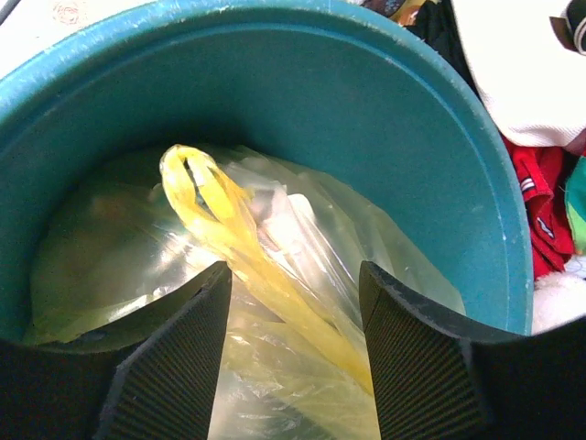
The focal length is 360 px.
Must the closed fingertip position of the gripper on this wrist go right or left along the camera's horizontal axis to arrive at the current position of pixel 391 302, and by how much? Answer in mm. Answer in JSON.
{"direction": "right", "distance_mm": 27}

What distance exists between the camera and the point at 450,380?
0.060m

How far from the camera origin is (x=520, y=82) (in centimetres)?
41.2

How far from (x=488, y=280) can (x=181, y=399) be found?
16.5 centimetres

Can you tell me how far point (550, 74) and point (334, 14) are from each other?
1.420ft

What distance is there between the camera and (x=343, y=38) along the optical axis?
0.409 ft

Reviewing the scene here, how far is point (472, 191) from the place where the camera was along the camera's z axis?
6.92 inches

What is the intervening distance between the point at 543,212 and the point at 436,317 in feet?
1.603

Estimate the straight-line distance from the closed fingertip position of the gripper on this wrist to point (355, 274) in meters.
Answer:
0.057

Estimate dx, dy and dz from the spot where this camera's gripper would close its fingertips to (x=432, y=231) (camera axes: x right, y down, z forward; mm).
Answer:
(78, -15, 51)

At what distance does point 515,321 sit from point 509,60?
37.5 centimetres

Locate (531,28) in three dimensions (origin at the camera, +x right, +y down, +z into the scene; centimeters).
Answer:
(29.3, -24.2, 43.4)

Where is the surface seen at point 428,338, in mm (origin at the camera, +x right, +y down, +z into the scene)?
(27, 23, 71)

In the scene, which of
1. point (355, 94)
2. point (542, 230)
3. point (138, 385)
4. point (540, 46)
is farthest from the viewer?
point (542, 230)

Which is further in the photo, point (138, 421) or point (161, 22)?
point (161, 22)

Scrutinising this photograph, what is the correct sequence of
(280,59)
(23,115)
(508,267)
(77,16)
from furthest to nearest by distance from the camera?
(77,16) → (508,267) → (280,59) → (23,115)

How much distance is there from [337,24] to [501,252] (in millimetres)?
137

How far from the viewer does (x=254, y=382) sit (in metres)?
0.172

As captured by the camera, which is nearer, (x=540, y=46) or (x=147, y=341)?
(x=147, y=341)

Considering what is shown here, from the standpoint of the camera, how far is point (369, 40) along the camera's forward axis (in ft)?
0.415

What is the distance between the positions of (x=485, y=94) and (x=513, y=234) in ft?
1.030

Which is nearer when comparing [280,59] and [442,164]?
[280,59]

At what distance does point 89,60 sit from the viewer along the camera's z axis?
0.093 m

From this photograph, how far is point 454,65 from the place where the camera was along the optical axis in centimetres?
44.2

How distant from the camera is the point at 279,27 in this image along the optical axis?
11.5 centimetres

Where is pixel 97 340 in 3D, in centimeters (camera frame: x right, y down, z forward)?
(-4.0, 2.4, 7.2)

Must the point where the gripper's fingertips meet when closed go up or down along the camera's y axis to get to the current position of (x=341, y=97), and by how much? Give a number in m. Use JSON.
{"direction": "up", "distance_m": 0.075}
